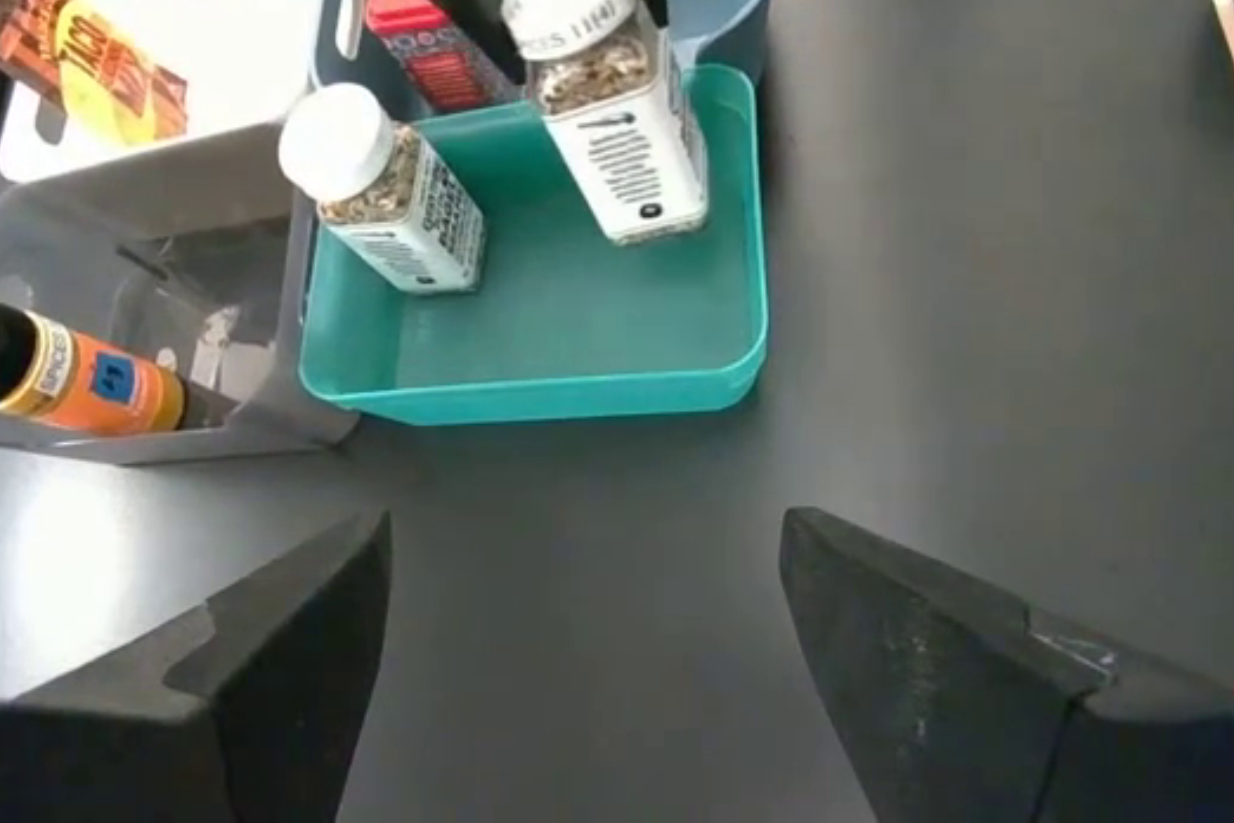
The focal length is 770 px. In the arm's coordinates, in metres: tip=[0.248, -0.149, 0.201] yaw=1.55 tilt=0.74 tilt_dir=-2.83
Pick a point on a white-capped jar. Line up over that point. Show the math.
White-capped jar: pixel (358, 159)
Going straight down, the gripper lands at: (703, 626)
Error right in the picture ≈ -0.104 m
Error up in the picture ≈ 0.162 m
Picture right, in the arm's axes = (cos(yaw), sin(yaw)) = (cos(1.55), sin(1.55)) = (0.021, 1.000)
Picture up, in the arm's axes = (-sin(yaw), cos(yaw)) = (-1.000, 0.021)
Move = error right × picture right + error up × picture up = -0.104 × (0.021, 1.000) + 0.162 × (-1.000, 0.021) = (-0.164, -0.101) m
New position = tip + move = (0.248, -0.149) + (-0.164, -0.101) = (0.084, -0.250) m
Length of the move = √((-0.164)² + (-0.101)²) = 0.193 m
Lined up already (within 0.02 m)? 0.193 ≥ 0.02, so no
